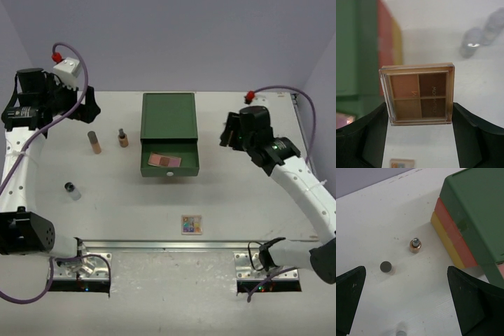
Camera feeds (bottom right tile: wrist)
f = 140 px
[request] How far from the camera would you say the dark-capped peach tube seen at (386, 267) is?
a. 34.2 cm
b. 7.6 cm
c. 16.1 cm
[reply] a.
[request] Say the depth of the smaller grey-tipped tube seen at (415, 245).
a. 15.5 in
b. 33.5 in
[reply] a.
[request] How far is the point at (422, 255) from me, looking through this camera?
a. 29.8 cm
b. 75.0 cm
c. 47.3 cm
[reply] c.
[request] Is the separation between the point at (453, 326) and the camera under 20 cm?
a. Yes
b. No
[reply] b.
